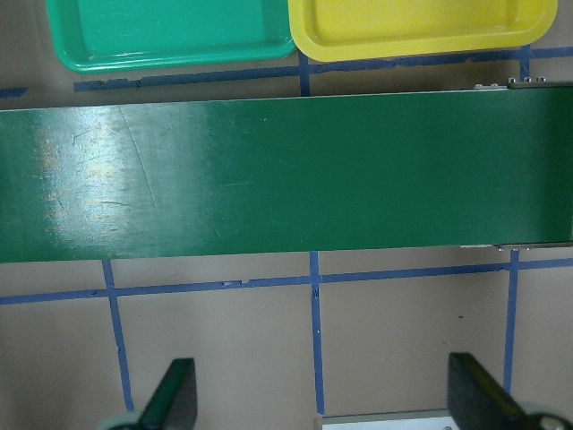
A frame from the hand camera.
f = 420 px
Looking at the spot at column 524, row 44 and the spot at column 535, row 370, the camera sits closer to the spot at column 524, row 44.
From the viewpoint of this photo, the spot at column 300, row 236 is 412 mm away.
The distance from the camera to the spot at column 441, row 144 is 394 mm.
Seen from the camera, the spot at column 486, row 65 lies at a depth of 444 mm.
Measured point to point, the spot at column 320, row 20 and the spot at column 441, row 144 are 179 mm apart.
The spot at column 535, row 370 and the spot at column 300, row 236 sit about 372 mm from each other.
The photo places the spot at column 320, row 20 at a depth of 432 mm.
